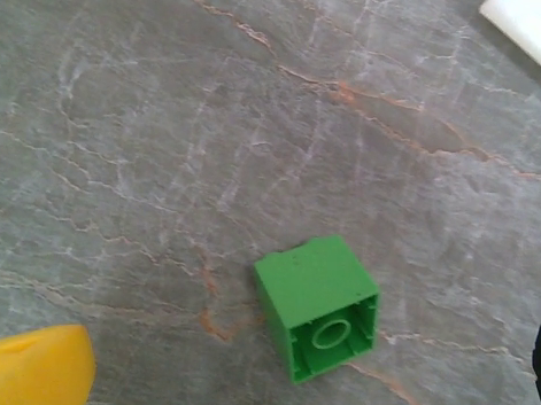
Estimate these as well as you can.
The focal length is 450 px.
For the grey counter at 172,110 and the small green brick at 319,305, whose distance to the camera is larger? The grey counter is more distant.
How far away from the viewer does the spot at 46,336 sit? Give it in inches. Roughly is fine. It's roughly 4 in from the lens.
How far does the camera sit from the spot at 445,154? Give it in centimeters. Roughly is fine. Somewhere near 18 cm.
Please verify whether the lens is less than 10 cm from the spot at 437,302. no
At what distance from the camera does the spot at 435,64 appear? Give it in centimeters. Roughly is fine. The camera is 19 cm from the spot at 435,64.
